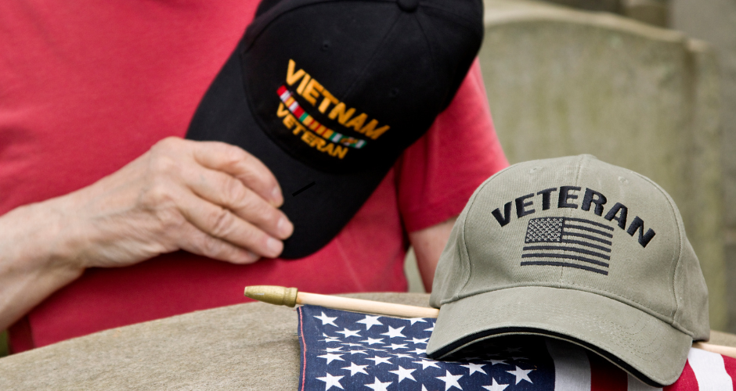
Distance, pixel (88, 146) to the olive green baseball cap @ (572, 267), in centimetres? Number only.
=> 46.7
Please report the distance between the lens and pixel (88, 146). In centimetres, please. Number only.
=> 82.5
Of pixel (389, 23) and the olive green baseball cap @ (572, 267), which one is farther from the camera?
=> pixel (389, 23)
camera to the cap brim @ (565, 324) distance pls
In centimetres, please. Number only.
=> 57.9
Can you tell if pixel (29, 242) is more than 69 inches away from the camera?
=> No.
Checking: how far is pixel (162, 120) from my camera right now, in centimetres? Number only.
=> 84.7
